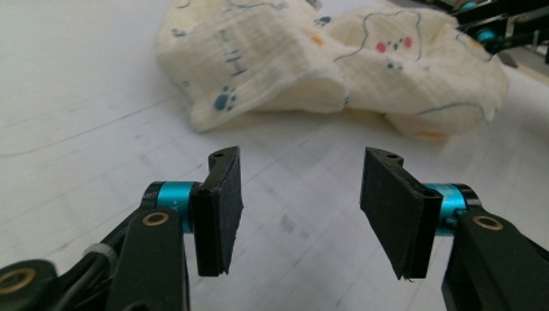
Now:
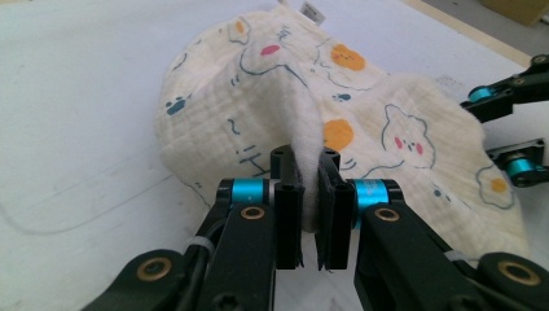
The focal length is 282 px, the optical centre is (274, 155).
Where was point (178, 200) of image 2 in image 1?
[134, 134]
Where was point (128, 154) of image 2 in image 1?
[88, 97]
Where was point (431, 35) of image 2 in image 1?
hidden
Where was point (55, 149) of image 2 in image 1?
[10, 89]
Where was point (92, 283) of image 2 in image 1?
[40, 197]
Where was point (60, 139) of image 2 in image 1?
[16, 81]
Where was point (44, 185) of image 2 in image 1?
out of view
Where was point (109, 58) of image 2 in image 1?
[74, 22]
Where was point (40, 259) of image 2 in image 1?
out of view
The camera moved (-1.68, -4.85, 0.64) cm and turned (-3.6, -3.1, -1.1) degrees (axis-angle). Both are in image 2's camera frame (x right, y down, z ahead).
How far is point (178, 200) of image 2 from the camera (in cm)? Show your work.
Same point in image 1: (134, 134)
Lens distortion: small
Without the rotation = (134, 134) rotated by (3.6, 3.1, 1.1) degrees = (152, 114)
Parallax in y = 114 − 200 = -86 px
Pixels from centre = 114 − 155 = -41 px
Depth = (focal length × move down − pixels from centre × move ahead) / parallax = (282 × (-4.85) − (-41) × 0.64) / (-86) = (-1367.7 − (-26.24)) / (-86) = -1341.46 / (-86) = 15.6 cm
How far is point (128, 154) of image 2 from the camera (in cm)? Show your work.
Same point in image 1: (88, 97)
Lens distortion: small
Without the rotation = (88, 97) rotated by (3.6, 3.1, 1.1) degrees = (108, 77)
Parallax in y = 77 − 154 = -77 px
Pixels from centre = 77 − 155 = -78 px
Depth = (focal length × move down − pixels from centre × move ahead) / parallax = (282 × (-4.85) − (-78) × 0.64) / (-77) = (-1367.7 − (-49.92)) / (-77) = -1317.78 / (-77) = 17.1 cm
